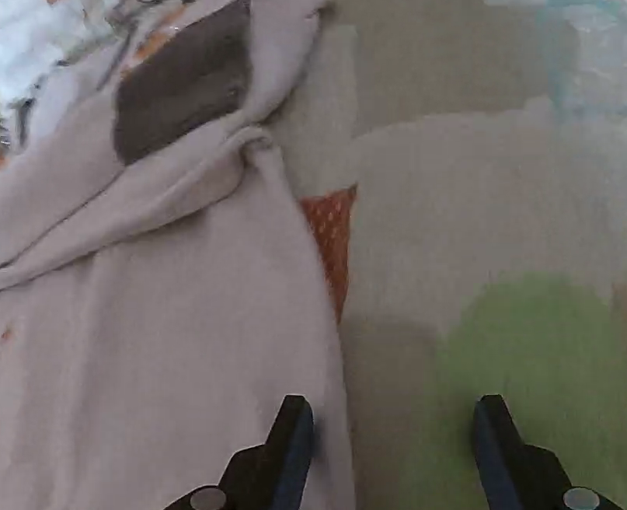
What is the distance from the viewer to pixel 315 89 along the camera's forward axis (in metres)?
0.218

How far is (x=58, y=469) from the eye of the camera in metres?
0.156

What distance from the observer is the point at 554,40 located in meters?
0.183

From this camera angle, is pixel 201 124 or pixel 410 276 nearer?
pixel 410 276

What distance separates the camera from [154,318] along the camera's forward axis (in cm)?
17.6

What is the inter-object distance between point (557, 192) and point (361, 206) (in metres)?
0.069

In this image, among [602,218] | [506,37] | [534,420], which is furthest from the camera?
[506,37]

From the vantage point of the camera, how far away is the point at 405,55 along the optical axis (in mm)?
211

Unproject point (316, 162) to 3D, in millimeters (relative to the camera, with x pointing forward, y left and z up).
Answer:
(192, -1, 37)

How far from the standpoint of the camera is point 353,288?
0.505 feet

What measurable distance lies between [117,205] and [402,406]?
157 millimetres

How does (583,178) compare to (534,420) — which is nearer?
(534,420)

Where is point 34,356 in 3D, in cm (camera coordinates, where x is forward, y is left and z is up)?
(19.4, 13.4, -4.4)

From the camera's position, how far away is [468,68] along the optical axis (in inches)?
7.53

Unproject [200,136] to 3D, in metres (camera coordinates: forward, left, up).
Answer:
(0.200, 0.050, 0.051)

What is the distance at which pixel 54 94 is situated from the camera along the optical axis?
1.094 feet

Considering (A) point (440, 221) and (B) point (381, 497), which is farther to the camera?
(A) point (440, 221)

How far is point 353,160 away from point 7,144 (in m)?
0.377

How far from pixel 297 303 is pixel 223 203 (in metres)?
0.062

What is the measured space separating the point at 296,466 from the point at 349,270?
73mm

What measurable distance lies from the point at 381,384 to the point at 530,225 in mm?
69

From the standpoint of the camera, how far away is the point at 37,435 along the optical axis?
0.555ft

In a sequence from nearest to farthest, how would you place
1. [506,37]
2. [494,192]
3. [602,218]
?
[602,218] < [494,192] < [506,37]
